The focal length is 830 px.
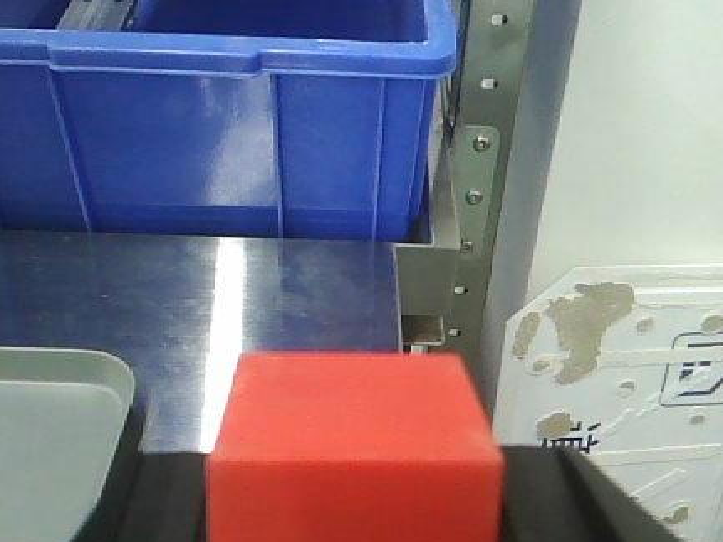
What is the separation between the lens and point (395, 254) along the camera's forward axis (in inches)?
21.73

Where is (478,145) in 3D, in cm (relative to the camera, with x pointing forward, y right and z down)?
(67.2, 9.5, -10.2)

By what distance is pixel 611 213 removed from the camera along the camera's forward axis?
0.798 meters

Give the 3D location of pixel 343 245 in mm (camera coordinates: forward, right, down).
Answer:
(556, -12, -17)

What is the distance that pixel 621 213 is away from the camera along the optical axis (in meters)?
0.798

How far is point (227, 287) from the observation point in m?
0.511

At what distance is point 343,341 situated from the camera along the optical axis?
473 mm

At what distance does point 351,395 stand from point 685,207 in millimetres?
766

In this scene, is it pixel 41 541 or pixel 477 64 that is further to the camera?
pixel 477 64

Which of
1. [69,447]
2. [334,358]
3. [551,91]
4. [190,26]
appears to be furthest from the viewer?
[190,26]

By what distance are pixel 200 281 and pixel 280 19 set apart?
0.427 meters

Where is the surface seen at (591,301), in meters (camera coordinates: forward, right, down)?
(0.843, 0.232, 0.031)

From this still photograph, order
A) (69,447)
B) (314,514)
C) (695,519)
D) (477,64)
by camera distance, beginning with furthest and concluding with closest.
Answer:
(695,519) → (477,64) → (69,447) → (314,514)

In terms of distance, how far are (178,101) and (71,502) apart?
0.251m

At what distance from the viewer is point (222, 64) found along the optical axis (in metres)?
0.475

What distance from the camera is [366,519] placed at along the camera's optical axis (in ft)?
0.279

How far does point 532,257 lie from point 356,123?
36.0cm

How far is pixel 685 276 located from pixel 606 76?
0.773 ft

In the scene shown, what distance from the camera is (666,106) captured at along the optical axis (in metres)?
0.738

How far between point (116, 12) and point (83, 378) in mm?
473

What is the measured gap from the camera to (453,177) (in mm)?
690

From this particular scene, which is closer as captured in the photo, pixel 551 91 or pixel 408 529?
pixel 408 529

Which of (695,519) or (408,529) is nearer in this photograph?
(408,529)
